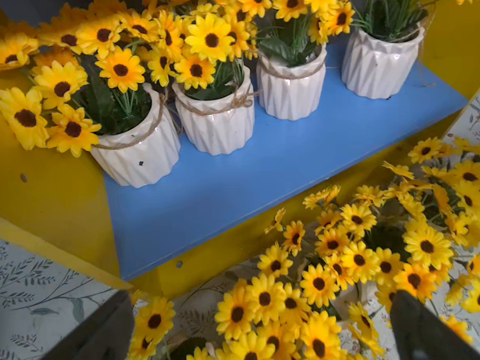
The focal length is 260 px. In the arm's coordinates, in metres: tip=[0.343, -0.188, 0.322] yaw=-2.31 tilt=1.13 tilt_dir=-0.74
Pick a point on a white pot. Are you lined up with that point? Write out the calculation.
White pot: at (138, 164)
Going straight down, the gripper lands at: (261, 339)
Gap right in the picture: about -0.129 m
Gap up in the picture: about 0.143 m
Picture right, in the arm's axes = (cos(yaw), sin(yaw)) = (cos(-2.31), sin(-2.31)) = (-0.674, -0.739)
Picture up, in the arm's axes = (-sin(yaw), cos(yaw)) = (0.739, -0.674)
Move = gap right * picture right + gap up * picture up = -0.129 * (-0.674, -0.739) + 0.143 * (0.739, -0.674) = (0.193, -0.001) m
Target = tip + move = (0.343, -0.188) + (0.193, -0.001) = (0.536, -0.189) m
Length of the move = sqrt(0.193^2 + (-0.001)^2) = 0.193 m
Lined up (within 0.02 m)? 0.193 >= 0.02, so no
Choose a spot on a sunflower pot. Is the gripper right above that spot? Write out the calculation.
Sunflower pot: at (217, 121)
Going straight down, the gripper lands at: (261, 339)
Gap right in the picture: about -0.047 m
Gap up in the picture: about 0.183 m
Picture right, in the arm's axes = (cos(yaw), sin(yaw)) = (cos(-2.31), sin(-2.31)) = (-0.674, -0.739)
Picture up, in the arm's axes = (-sin(yaw), cos(yaw)) = (0.739, -0.674)
Move = gap right * picture right + gap up * picture up = -0.047 * (-0.674, -0.739) + 0.183 * (0.739, -0.674) = (0.167, -0.089) m
Target = tip + move = (0.343, -0.188) + (0.167, -0.089) = (0.510, -0.277) m
Length of the move = sqrt(0.167^2 + (-0.089)^2) = 0.189 m
Lined up (within 0.02 m)? 0.189 >= 0.02, so no
